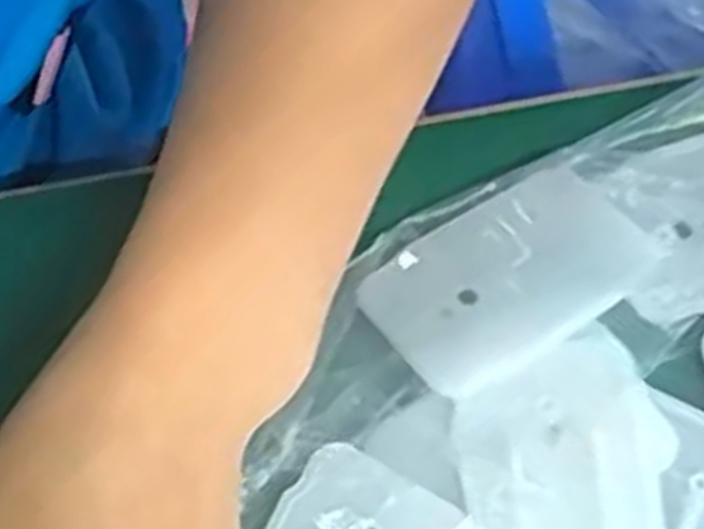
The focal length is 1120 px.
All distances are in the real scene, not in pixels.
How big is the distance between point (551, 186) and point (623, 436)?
0.226 ft

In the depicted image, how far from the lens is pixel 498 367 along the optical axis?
11.66 inches

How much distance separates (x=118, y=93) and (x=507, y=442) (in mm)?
171

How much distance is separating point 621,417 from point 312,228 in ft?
0.30

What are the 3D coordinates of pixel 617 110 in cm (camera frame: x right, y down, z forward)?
(6.9, -4.2, 33.7)

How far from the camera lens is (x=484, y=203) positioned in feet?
1.05

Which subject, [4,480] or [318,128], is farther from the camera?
[318,128]

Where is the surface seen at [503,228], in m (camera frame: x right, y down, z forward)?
(0.038, -0.009, 0.315)

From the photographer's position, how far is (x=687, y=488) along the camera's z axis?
0.31 m

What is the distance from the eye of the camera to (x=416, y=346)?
0.30 meters

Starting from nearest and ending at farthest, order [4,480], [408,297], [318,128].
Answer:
[4,480] < [318,128] < [408,297]

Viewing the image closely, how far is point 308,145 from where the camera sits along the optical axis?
274 mm

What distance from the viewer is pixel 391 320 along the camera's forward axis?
304mm

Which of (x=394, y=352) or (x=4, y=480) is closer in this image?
(x=4, y=480)

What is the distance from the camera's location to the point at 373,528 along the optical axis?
0.29 m

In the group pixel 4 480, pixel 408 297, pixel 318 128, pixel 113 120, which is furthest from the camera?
pixel 113 120

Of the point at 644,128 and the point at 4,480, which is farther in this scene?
the point at 644,128

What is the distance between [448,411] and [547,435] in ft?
0.08

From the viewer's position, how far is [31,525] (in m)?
0.22

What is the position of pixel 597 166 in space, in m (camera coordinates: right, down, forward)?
(0.062, -0.025, 0.323)

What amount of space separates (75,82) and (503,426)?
0.568 feet

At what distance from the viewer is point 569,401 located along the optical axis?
0.29 metres

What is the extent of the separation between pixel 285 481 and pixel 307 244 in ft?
0.22
